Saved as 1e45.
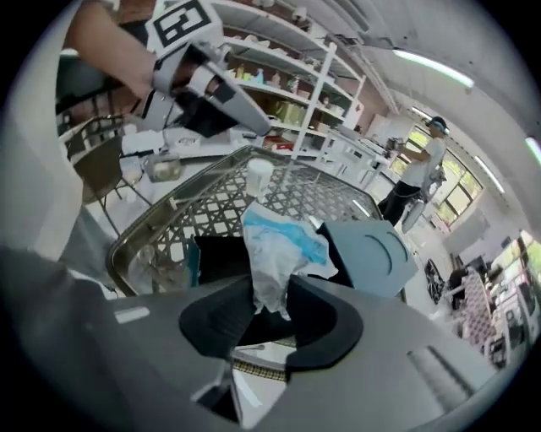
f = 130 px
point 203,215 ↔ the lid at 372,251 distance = 33.5 cm
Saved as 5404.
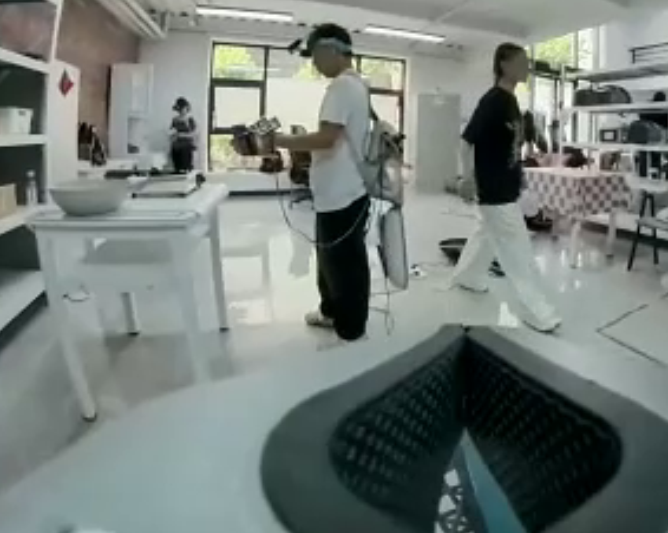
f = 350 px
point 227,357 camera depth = 189.3 cm
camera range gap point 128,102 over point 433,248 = 109.2 cm
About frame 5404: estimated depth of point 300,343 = 199.5 cm
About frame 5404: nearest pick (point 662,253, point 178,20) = point 662,253
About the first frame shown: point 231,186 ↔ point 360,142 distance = 165.1 cm
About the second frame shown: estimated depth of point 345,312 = 177.4 cm
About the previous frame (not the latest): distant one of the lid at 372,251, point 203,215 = point 203,215
